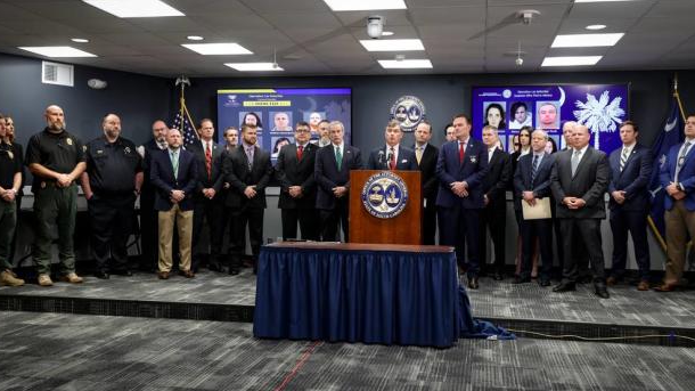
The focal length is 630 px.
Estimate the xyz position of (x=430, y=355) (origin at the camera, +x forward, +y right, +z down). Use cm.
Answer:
(408, 54, 104)

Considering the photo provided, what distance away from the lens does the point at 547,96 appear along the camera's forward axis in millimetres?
9292

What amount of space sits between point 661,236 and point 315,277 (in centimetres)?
457

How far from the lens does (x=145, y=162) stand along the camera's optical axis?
22.8 feet

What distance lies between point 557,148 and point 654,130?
1484 millimetres

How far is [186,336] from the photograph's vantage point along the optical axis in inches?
181

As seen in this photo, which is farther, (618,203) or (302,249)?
(618,203)

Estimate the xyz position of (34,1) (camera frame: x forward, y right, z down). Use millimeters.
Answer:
(5482, -2740, -1697)

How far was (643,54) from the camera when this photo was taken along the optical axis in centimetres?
782

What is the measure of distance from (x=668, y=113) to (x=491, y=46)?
352 centimetres

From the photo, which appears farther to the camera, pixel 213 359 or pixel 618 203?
pixel 618 203

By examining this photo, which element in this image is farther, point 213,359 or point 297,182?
point 297,182

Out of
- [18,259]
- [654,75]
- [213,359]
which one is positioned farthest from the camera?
[654,75]

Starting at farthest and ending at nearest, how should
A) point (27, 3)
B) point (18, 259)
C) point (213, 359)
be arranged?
point (18, 259)
point (27, 3)
point (213, 359)

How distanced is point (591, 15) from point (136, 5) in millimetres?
4152

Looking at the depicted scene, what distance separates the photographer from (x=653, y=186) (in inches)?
281

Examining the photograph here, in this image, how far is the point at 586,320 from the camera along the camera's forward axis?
4.63m

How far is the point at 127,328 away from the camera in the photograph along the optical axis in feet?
15.9

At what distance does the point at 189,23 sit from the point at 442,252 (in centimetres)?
371

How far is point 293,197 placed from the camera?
6.47 meters

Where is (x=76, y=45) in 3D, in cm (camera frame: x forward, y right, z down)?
(745, -322, -179)

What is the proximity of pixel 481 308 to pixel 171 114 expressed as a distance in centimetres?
710

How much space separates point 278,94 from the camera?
32.7ft
